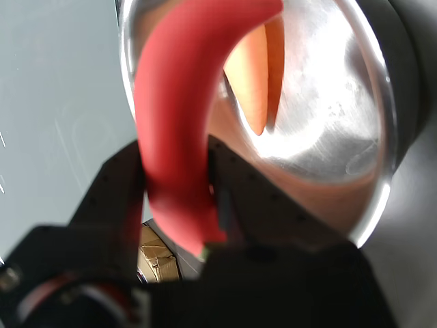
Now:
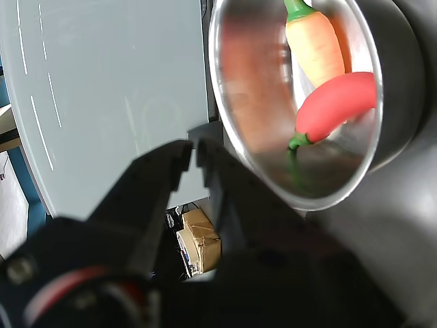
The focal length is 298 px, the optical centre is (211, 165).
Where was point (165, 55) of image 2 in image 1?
[82, 74]
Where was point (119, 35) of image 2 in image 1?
[29, 59]
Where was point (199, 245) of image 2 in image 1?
[154, 266]
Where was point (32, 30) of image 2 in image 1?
out of view
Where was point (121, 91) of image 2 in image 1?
[39, 122]
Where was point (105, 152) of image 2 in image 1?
[35, 191]
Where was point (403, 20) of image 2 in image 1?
[393, 11]
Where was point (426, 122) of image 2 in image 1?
[415, 138]
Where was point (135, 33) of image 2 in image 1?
[46, 54]
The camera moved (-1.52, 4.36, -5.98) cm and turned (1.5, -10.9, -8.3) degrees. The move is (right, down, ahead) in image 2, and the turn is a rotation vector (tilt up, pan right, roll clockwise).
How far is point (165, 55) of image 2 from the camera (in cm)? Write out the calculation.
In image 1: (82, 74)
Lens distortion: too large to triangulate
Depth by eye ≈ 48.2 cm
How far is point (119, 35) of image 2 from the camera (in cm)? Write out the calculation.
In image 1: (29, 59)
Lens distortion: too large to triangulate
Depth by eye ≈ 42.9 cm
